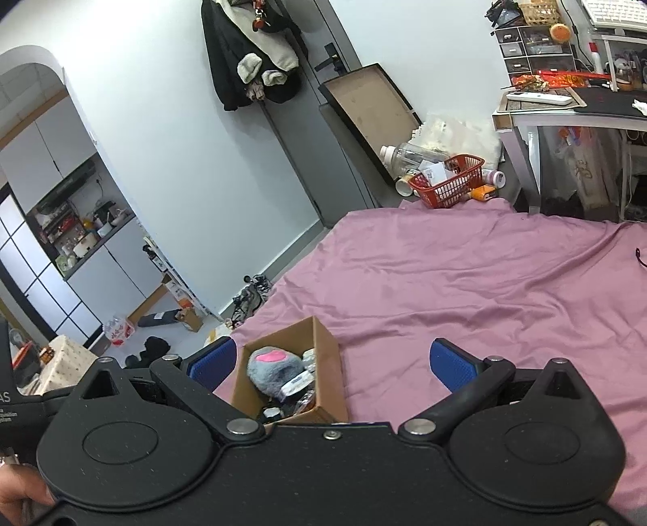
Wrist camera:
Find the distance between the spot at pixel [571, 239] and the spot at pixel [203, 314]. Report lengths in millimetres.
1837 mm.
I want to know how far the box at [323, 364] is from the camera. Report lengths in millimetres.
404 mm.
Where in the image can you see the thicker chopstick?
Not in the image.
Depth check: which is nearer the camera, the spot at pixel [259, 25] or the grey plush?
The grey plush.
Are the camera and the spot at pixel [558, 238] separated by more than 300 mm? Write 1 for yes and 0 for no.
1
